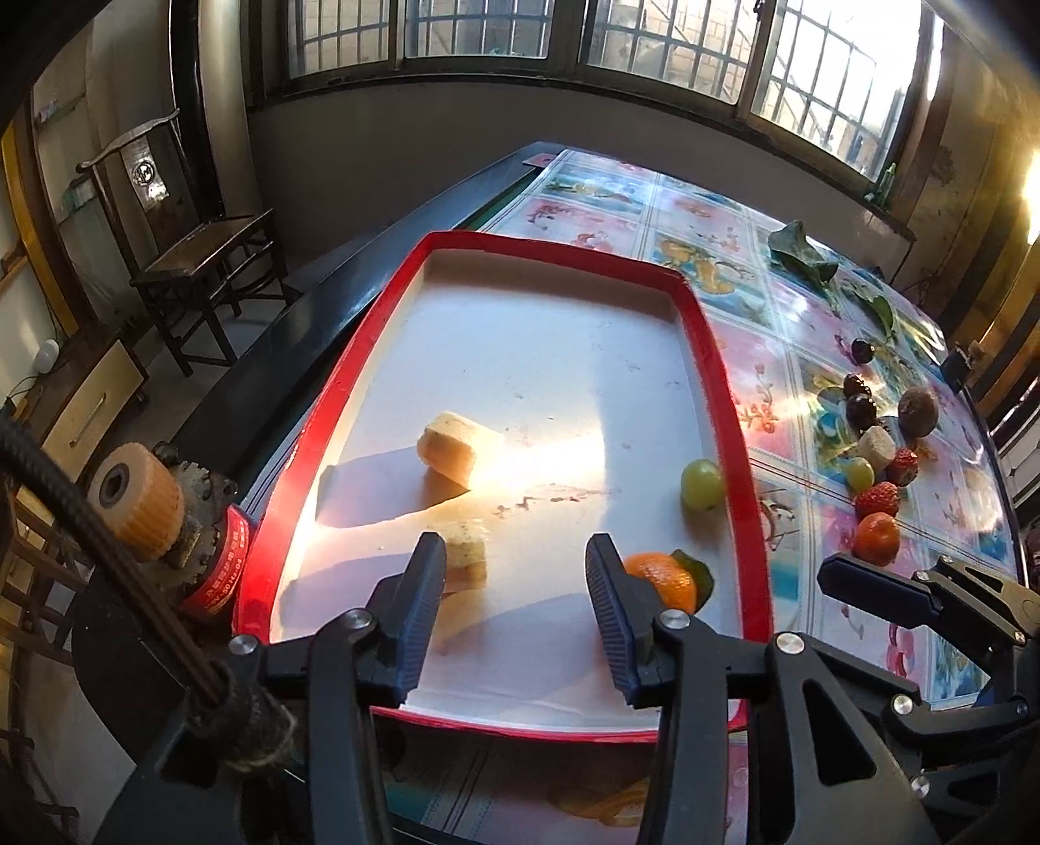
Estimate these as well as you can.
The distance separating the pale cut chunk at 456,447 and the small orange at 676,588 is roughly 9.9 cm.
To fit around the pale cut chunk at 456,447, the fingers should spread 3.0 cm.
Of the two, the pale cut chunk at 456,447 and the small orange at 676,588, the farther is the pale cut chunk.
